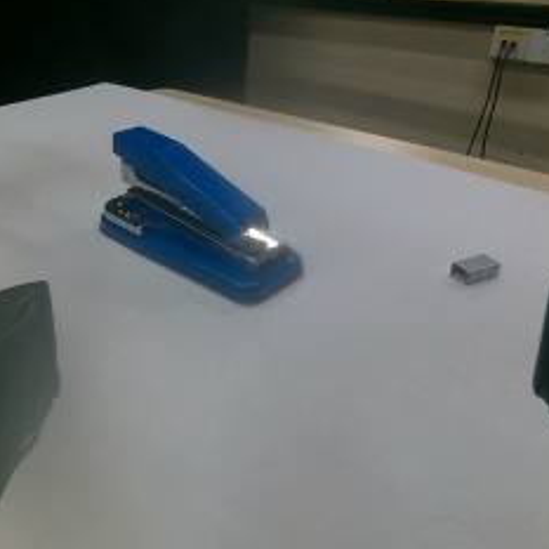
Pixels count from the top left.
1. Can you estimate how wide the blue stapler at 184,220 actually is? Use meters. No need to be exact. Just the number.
0.06
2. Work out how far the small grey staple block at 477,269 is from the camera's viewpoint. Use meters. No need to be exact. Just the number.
0.28
